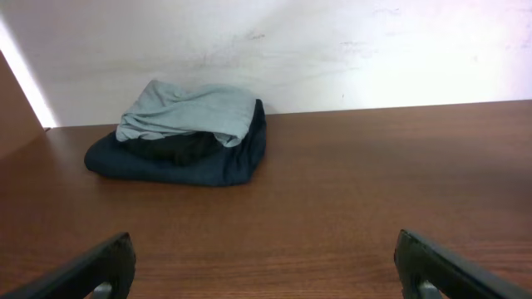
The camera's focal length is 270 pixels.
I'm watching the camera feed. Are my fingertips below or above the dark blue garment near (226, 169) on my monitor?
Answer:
below
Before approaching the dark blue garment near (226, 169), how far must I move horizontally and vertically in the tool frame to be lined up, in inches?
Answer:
2.3 to the left and 5.1 down
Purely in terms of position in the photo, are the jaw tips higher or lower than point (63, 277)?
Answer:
higher
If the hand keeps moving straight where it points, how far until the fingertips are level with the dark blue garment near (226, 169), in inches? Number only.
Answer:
10.8
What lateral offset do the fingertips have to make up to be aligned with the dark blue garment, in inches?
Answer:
2.3 to the left
